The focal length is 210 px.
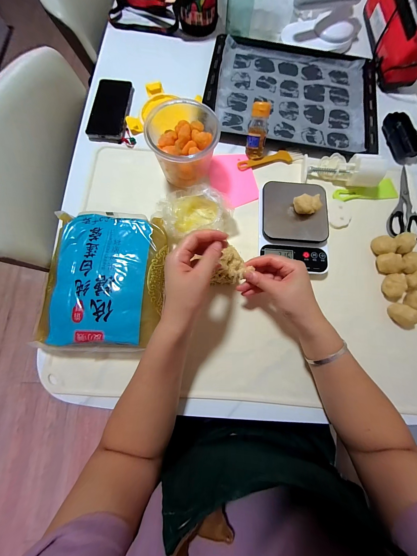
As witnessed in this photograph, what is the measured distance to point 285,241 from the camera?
1.319ft

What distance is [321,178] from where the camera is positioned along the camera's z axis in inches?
18.27

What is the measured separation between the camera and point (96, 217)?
0.380 metres

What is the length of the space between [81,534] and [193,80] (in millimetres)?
887

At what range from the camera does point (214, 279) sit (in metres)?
0.375

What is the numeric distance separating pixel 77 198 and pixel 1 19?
2.135m

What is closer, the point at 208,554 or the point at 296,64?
the point at 208,554

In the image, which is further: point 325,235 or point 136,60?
point 136,60

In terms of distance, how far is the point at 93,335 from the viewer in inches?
12.74

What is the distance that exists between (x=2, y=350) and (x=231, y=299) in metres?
1.268

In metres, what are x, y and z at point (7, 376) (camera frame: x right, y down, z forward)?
(-0.978, 0.477, 1.040)

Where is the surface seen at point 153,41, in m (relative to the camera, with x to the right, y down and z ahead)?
(-0.144, -0.614, 0.554)

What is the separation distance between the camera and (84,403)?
34.7 cm

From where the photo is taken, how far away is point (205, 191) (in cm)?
38.4

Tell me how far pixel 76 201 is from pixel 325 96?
631mm

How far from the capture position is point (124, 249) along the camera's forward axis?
0.357m

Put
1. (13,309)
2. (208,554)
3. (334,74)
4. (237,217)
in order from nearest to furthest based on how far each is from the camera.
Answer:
(208,554), (237,217), (334,74), (13,309)

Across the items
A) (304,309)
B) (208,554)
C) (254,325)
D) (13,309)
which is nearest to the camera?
(208,554)

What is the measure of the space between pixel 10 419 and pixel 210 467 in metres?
1.199

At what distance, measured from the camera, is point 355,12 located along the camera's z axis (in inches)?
23.26

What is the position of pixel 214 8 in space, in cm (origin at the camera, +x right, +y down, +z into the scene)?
(1.6, -66.1, 52.4)

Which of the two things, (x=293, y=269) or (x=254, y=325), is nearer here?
(x=293, y=269)

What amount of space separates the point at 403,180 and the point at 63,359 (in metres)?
0.764
